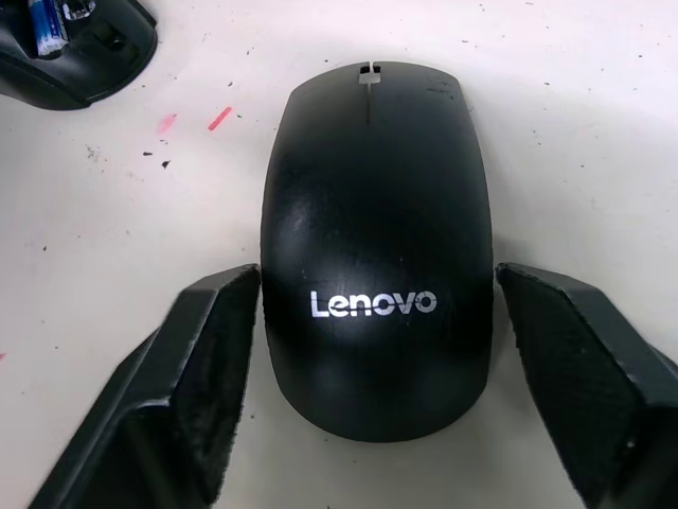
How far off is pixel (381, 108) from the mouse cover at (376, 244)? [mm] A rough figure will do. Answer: roughly 42 mm
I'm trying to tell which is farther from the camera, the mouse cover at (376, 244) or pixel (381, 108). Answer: pixel (381, 108)
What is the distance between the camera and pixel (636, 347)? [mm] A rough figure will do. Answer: roughly 62 mm
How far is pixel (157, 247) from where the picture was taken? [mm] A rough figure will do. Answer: roughly 124 mm
